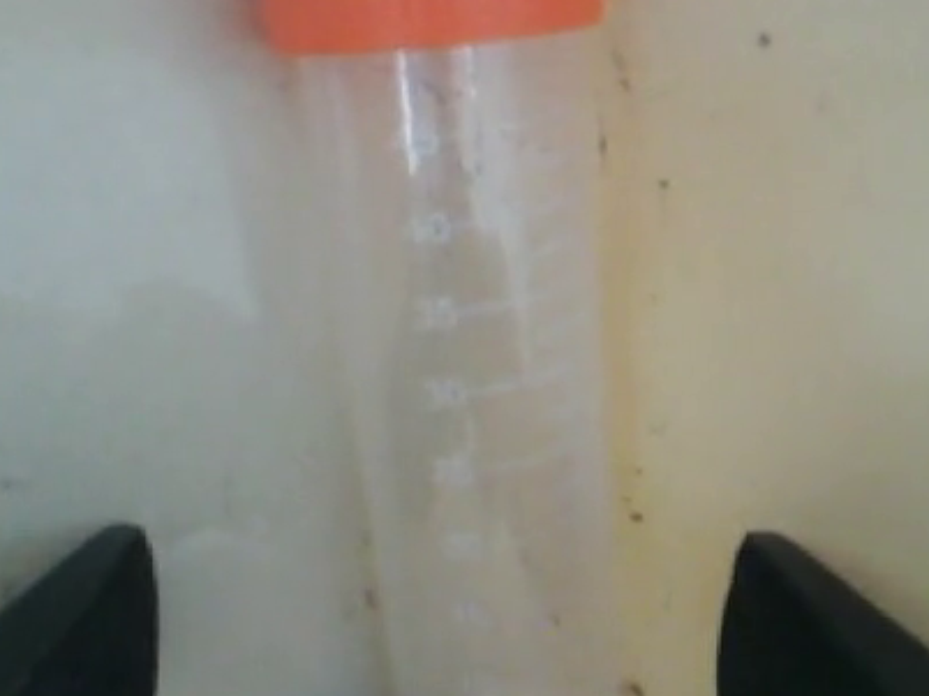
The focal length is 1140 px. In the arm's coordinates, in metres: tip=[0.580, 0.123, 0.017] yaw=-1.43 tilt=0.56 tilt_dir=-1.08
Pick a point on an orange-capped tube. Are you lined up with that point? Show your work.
Orange-capped tube: at (437, 24)
Going straight down, the gripper lands at: (385, 564)
Error right in the image ≈ -0.006 m, ignoring height (the point only appears right of the landing spot because of the viewpoint)
Error up in the image ≈ 0.059 m
Image right, in the arm's axes = (cos(yaw), sin(yaw)) = (cos(-1.43), sin(-1.43)) = (0.140, -0.990)
Image up, in the arm's axes = (-sin(yaw), cos(yaw)) = (0.990, 0.140)
Move = error right × image right + error up × image up = -0.006 × (0.140, -0.990) + 0.059 × (0.990, 0.140) = (0.058, 0.014) m
Target = tip + move = (0.580, 0.123) + (0.058, 0.014) = (0.638, 0.137) m
Length of the move = √(0.058² + 0.014²) = 0.060 m
Lined up (within 0.02 m)? 0.060 ≥ 0.02, so no
